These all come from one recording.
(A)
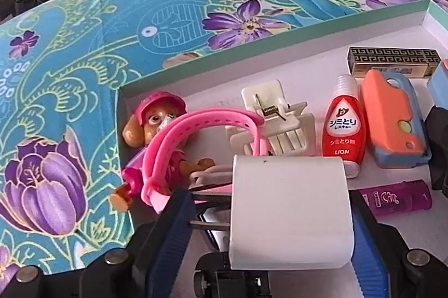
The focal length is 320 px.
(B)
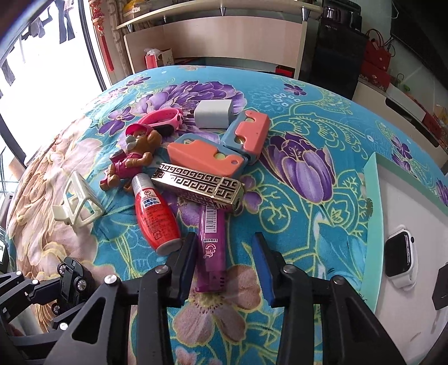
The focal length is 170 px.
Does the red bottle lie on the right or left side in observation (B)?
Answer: left
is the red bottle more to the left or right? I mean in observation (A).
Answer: right
